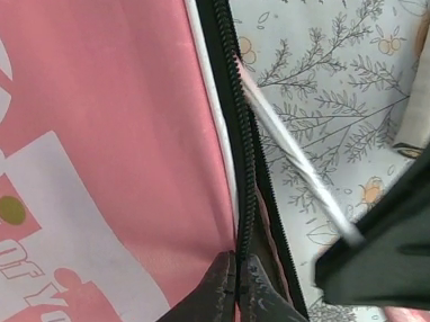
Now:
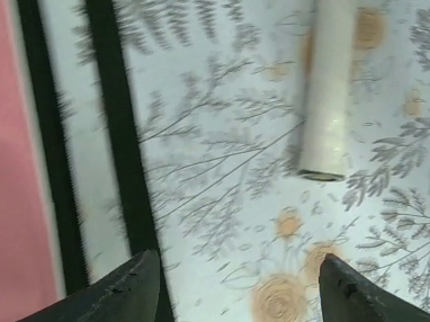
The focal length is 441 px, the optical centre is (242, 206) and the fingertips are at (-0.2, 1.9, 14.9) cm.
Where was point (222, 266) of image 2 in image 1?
[310, 219]
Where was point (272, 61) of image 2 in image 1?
[389, 34]
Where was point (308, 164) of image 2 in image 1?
[405, 138]
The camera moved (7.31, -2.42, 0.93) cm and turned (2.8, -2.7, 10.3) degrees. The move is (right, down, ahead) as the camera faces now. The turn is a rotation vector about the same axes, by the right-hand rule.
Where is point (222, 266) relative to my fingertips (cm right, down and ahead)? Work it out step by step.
Same point in image 1: (310, 219)
Lens distortion: small
With the camera's turn undone = (310, 219) rotated by (-2.8, 2.7, -10.3) degrees = (335, 226)
Parallax in x = 335 − 222 = 113 px
Pixels from centre = 335 − 242 = 93 px
Depth = (focal length × move right − pixels from centre × move ahead) / parallax = (441 × 7.31 − 93 × 0.93) / 113 = (3223.71 − 86.49) / 113 = 3137.22 / 113 = 27.8 cm
Right of the camera = (x − centre x) × depth / focal length = (222 − 242) × 27.8 / 441 = -1.3 cm
Down from the camera = (y − centre y) × depth / focal length = (266 − 206) × 27.8 / 441 = 3.8 cm
Offset = (right, down, depth) − fingertips = (-1.3, 3.8, 27.8) − (-0.2, 1.9, 14.9) = (-1.1, 1.9, 12.9) cm
Between the fingers? no
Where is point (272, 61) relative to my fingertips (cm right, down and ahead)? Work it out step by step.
Same point in image 1: (389, 34)
Lens distortion: small
With the camera's turn undone = (389, 34) rotated by (-2.8, 2.7, -10.3) degrees = (378, 31)
Parallax in x = 378 − 272 = 106 px
Pixels from centre = 378 − 242 = 136 px
Depth = (focal length × move right − pixels from centre × move ahead) / parallax = (441 × 7.31 − 136 × 0.93) / 106 = (3223.71 − 126.48) / 106 = 3097.23 / 106 = 29.2 cm
Right of the camera = (x − centre x) × depth / focal length = (272 − 242) × 29.2 / 441 = 2.0 cm
Down from the camera = (y − centre y) × depth / focal length = (61 − 206) × 29.2 / 441 = -9.6 cm
Offset = (right, down, depth) − fingertips = (2.0, -9.6, 29.2) − (-0.2, 1.9, 14.9) = (2.2, -11.5, 14.3) cm
Between the fingers? no
